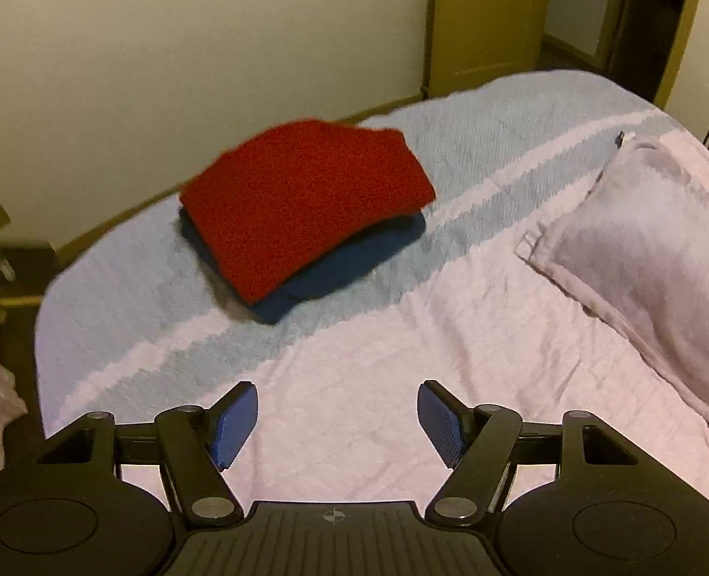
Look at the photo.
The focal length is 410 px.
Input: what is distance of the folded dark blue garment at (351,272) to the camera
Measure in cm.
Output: 53.3
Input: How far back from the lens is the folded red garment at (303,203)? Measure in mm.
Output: 484
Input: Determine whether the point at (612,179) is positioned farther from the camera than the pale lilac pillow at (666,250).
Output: yes
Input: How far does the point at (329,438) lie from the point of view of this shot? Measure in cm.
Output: 41.2
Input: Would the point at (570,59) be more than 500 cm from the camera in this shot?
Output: no
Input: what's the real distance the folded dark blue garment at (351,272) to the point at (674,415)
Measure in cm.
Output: 49.8
